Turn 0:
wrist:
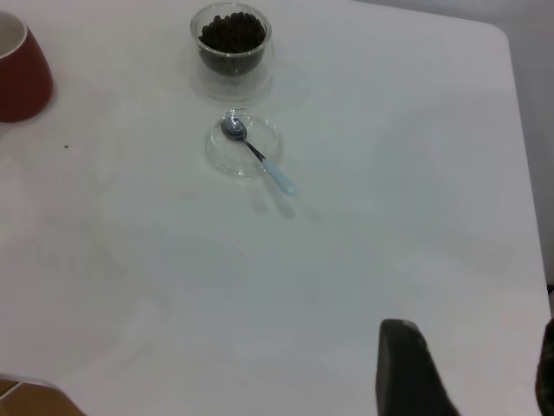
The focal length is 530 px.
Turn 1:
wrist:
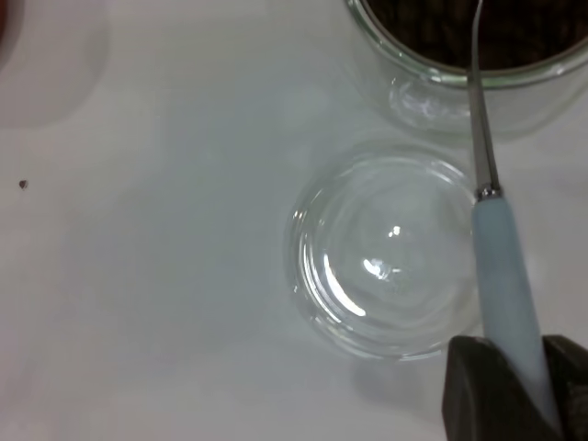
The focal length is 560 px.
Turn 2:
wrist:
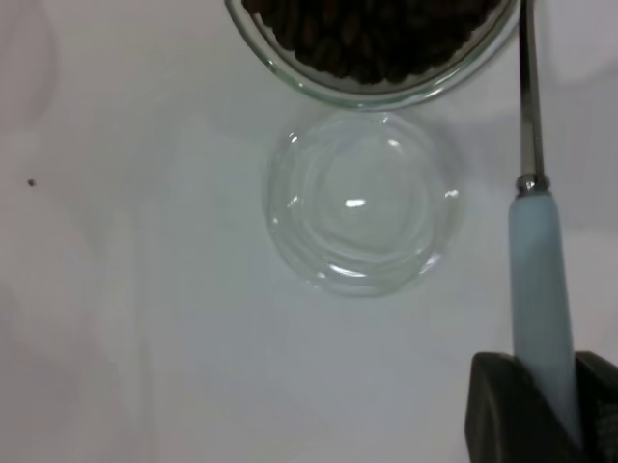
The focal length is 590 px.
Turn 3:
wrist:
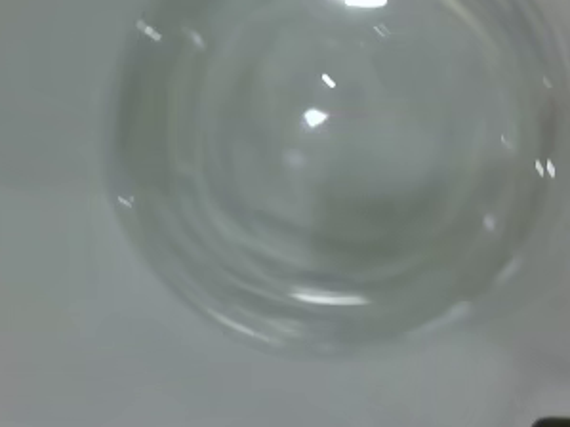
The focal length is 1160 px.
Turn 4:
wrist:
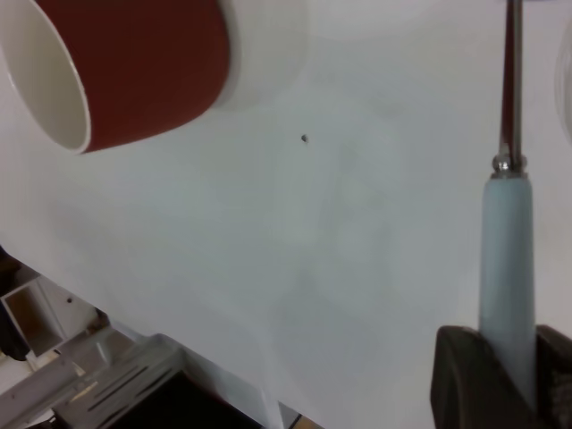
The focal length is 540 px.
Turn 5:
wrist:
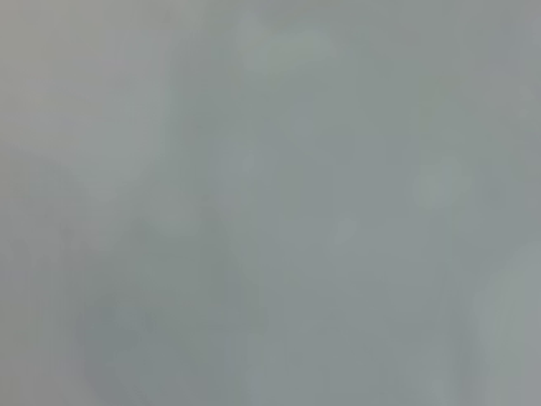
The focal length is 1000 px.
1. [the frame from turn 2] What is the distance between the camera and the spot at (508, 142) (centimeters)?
24.2 cm
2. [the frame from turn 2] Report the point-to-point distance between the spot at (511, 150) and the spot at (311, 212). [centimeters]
9.3 cm
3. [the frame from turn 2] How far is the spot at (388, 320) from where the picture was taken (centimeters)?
29.1 cm
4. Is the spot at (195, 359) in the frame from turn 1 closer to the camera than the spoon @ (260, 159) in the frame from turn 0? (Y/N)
Y
